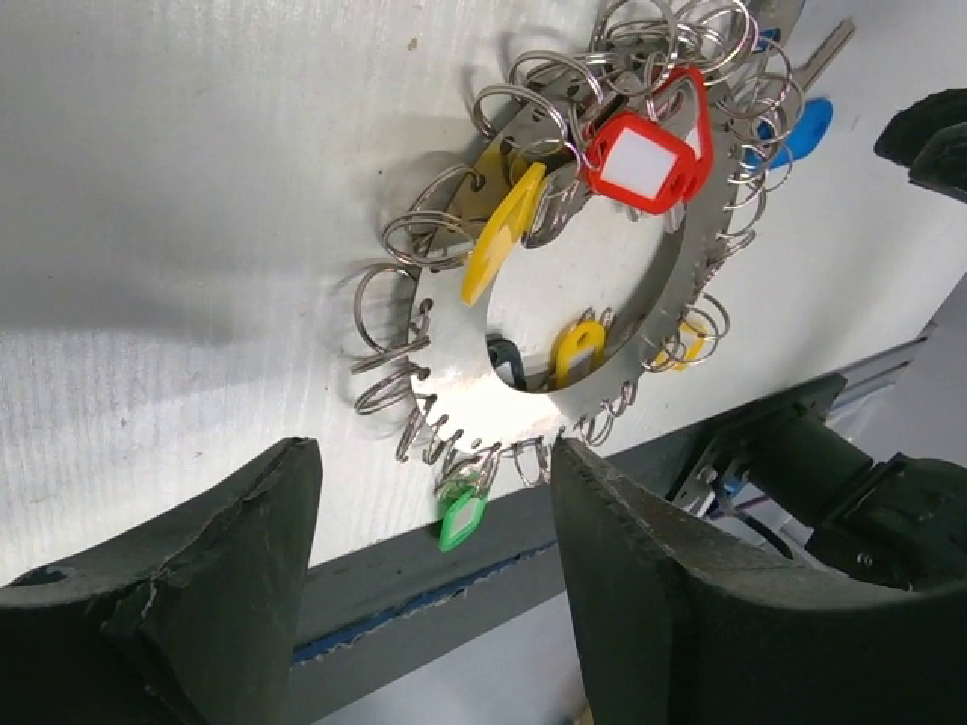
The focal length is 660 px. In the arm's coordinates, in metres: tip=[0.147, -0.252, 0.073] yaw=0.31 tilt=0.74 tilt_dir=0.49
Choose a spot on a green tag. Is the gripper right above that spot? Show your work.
Green tag: at (464, 514)
Going straight down, the gripper lands at: (314, 345)
Gap right in the picture ≈ 0.048 m
Gap up in the picture ≈ -0.112 m
Picture right, in the arm's axes = (cos(yaw), sin(yaw)) = (cos(0.31), sin(0.31)) = (0.952, 0.305)
Picture up, in the arm's axes = (-sin(yaw), cos(yaw)) = (-0.305, 0.952)
Move = gap right * picture right + gap up * picture up = 0.048 * (0.952, 0.305) + (-0.112) * (-0.305, 0.952) = (0.080, -0.092) m
New position = tip + move = (0.147, -0.252) + (0.080, -0.092) = (0.227, -0.344) m
Length of the move = sqrt(0.080^2 + (-0.092)^2) = 0.122 m
Lined up (within 0.02 m)? 0.122 >= 0.02, so no
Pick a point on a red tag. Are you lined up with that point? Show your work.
Red tag: at (641, 159)
Going straight down, the gripper lands at: (314, 345)
Gap right in the picture ≈ 0.101 m
Gap up in the picture ≈ 0.030 m
Picture right, in the arm's axes = (cos(yaw), sin(yaw)) = (cos(0.31), sin(0.31)) = (0.952, 0.305)
Picture up, in the arm's axes = (-sin(yaw), cos(yaw)) = (-0.305, 0.952)
Move = gap right * picture right + gap up * picture up = 0.101 * (0.952, 0.305) + 0.030 * (-0.305, 0.952) = (0.087, 0.059) m
New position = tip + move = (0.147, -0.252) + (0.087, 0.059) = (0.234, -0.193) m
Length of the move = sqrt(0.087^2 + 0.059^2) = 0.105 m
Lined up (within 0.02 m)? 0.105 >= 0.02, so no
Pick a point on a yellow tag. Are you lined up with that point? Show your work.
Yellow tag: at (508, 225)
Going straight down, the gripper lands at: (314, 345)
Gap right in the picture ≈ 0.042 m
Gap up in the picture ≈ 0.033 m
Picture right, in the arm's axes = (cos(yaw), sin(yaw)) = (cos(0.31), sin(0.31)) = (0.952, 0.305)
Picture up, in the arm's axes = (-sin(yaw), cos(yaw)) = (-0.305, 0.952)
Move = gap right * picture right + gap up * picture up = 0.042 * (0.952, 0.305) + 0.033 * (-0.305, 0.952) = (0.030, 0.044) m
New position = tip + move = (0.147, -0.252) + (0.030, 0.044) = (0.177, -0.208) m
Length of the move = sqrt(0.030^2 + 0.044^2) = 0.053 m
Lined up (within 0.02 m)? 0.053 >= 0.02, so no
